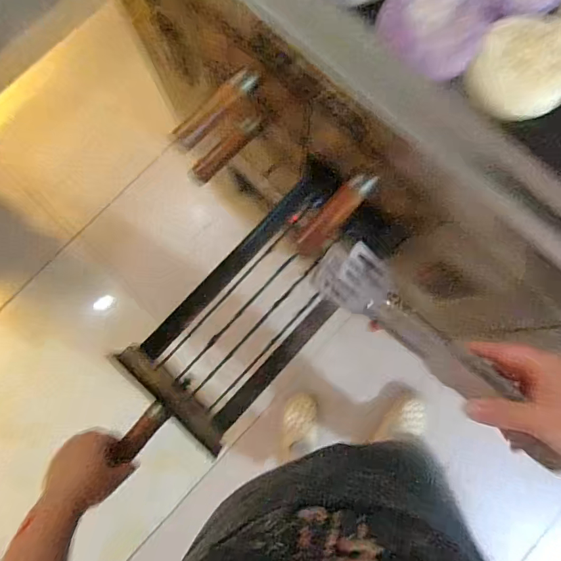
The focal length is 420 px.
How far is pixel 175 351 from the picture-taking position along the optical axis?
626 millimetres

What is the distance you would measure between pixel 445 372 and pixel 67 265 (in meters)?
1.395

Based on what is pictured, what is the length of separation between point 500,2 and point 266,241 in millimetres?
402

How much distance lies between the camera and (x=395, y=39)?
16.05 inches

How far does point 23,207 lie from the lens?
1251 millimetres

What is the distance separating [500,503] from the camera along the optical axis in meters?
1.299

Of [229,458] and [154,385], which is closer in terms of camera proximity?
[154,385]

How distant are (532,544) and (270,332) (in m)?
1.206

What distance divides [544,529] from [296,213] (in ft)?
4.211

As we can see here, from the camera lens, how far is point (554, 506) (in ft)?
4.097

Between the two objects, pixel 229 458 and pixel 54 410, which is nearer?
pixel 229 458

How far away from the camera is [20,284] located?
4.387 feet

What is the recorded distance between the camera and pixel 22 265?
1325 millimetres

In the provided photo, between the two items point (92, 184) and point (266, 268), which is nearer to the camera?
point (266, 268)

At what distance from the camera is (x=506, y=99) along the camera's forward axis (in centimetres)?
39.5

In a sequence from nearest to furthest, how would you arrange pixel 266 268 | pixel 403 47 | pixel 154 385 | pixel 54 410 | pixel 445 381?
pixel 445 381 → pixel 403 47 → pixel 154 385 → pixel 266 268 → pixel 54 410

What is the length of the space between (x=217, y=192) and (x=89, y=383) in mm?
934

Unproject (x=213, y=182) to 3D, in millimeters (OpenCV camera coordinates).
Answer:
(-273, -402, 1737)

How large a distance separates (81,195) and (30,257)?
10.70 inches

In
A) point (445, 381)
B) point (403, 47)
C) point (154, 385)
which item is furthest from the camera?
point (154, 385)

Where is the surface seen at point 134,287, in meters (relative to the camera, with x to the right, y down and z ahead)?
(-0.596, 0.028, 1.729)

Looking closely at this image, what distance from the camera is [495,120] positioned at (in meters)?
0.399

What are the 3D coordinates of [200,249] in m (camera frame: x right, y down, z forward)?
(-0.356, -0.135, 1.878)
